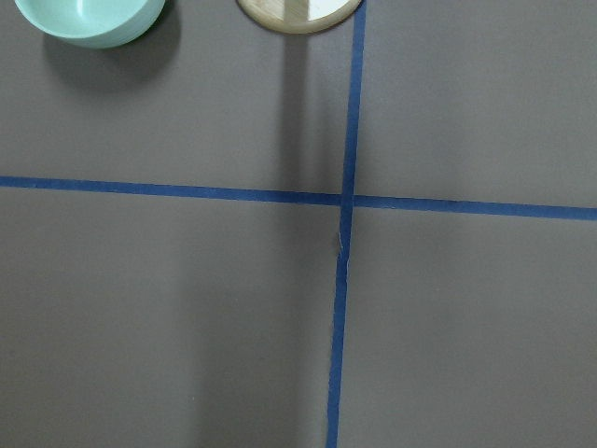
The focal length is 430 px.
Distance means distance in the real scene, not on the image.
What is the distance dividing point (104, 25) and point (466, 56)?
13.00 inches

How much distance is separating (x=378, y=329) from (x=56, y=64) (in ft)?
1.258

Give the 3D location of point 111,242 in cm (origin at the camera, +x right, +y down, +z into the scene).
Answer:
(-16.9, 1.8, 38.6)

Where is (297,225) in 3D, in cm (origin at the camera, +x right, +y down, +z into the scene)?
(-0.2, 0.2, 37.3)

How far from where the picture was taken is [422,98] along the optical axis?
0.373 m

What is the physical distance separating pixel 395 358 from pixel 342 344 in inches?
1.76

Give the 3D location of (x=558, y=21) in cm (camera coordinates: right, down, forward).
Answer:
(22.2, -17.3, 36.9)

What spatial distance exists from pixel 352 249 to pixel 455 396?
144 millimetres

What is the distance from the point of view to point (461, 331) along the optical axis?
1.156ft

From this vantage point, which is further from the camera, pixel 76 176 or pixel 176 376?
pixel 76 176

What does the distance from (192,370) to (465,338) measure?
0.230 m

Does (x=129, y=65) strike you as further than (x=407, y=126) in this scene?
Yes

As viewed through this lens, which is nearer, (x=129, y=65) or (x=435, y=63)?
(x=435, y=63)

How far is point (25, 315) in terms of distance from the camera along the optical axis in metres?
0.387

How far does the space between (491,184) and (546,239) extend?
0.205 ft

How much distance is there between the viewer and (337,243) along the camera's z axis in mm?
368

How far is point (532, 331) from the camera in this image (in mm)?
347

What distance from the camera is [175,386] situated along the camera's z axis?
0.369 meters

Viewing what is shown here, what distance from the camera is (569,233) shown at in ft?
1.155

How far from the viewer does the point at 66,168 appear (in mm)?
397

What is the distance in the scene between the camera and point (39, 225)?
39.4 centimetres
